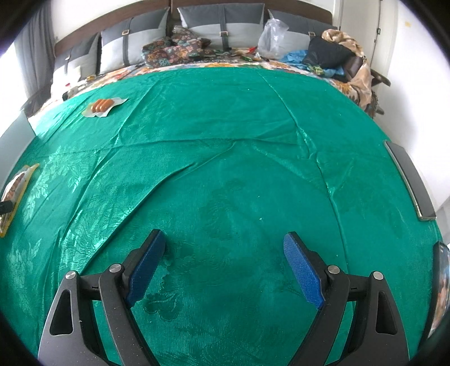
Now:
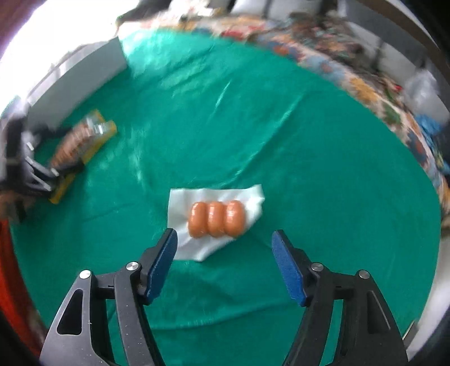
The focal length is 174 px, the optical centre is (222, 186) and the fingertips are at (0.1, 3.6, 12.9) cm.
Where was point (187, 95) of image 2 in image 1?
[79, 122]
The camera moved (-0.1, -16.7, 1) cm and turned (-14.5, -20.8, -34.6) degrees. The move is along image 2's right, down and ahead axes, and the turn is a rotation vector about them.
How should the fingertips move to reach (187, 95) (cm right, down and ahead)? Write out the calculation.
Match in image 1: (79, 122)
Lens distortion: too large to triangulate
Estimated depth ≈ 24.9 cm
Right of the camera ≈ -5.7 cm
Down from the camera ≈ -14.8 cm
Offset = (right, down, depth) - fingertips = (-5.7, -14.8, 24.9) - (0.1, 3.6, 12.9) = (-5.8, -18.4, 12.0) cm
Would closing now pinch that exact spot? no
